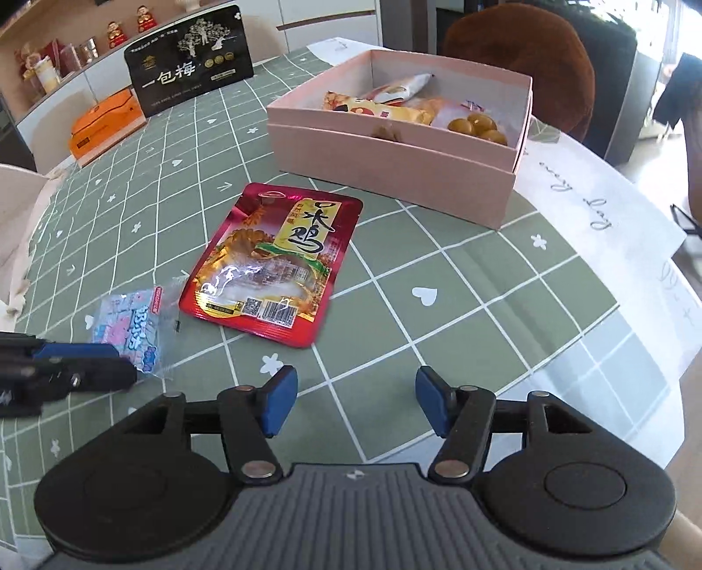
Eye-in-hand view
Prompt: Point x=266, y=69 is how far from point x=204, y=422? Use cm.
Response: 65.7 cm

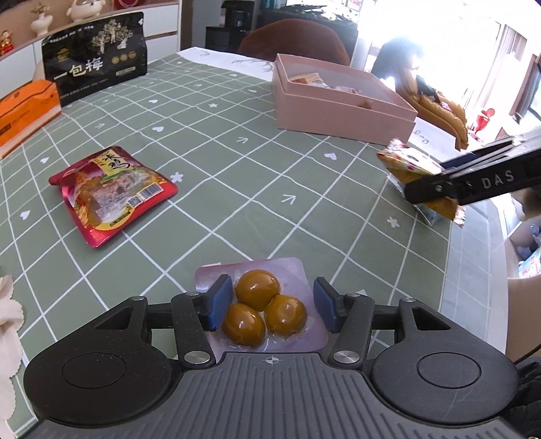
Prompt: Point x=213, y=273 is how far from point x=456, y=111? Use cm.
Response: 239.6 cm

